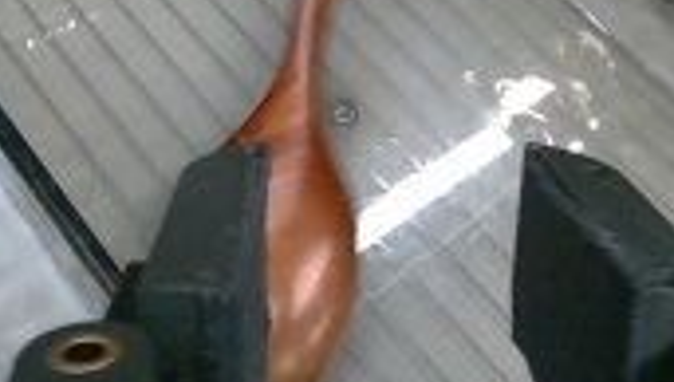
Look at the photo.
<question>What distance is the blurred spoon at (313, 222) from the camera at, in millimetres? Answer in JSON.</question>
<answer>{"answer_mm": 188}</answer>
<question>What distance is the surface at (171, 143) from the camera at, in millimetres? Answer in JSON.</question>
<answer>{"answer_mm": 210}</answer>
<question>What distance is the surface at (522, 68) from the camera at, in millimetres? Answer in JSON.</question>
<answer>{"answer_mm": 222}</answer>
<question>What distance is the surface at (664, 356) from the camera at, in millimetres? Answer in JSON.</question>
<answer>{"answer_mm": 77}</answer>
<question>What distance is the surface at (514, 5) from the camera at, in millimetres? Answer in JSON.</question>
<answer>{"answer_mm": 231}</answer>
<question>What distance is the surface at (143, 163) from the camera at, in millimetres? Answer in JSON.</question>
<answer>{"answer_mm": 207}</answer>
